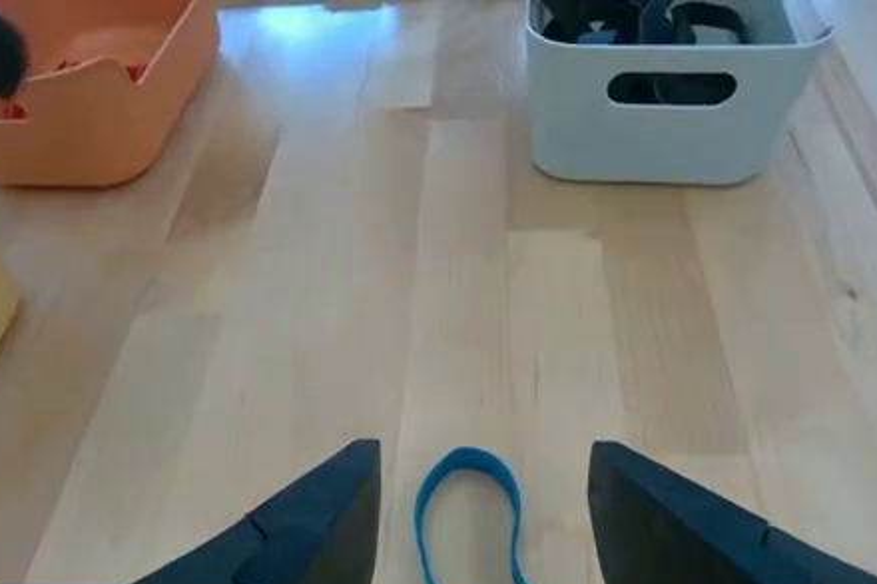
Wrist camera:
(1) For a person standing where the camera is and facing the same way, which hand, right or left, is nearer to the pale grey basket at x=604, y=140?
Solution: right
(2) Is the orange basket at x=108, y=130 farther from the left or right edge of the photo?
Solution: right
(3) To move the pale grey basket at x=604, y=140 closer to the middle of the picture, which way would it have to go, left or right?
Solution: left
(4) Would a gripper starting at the right edge of the image have more or less risk of hitting the orange basket at x=108, y=130 than one at the left edge?
Solution: less
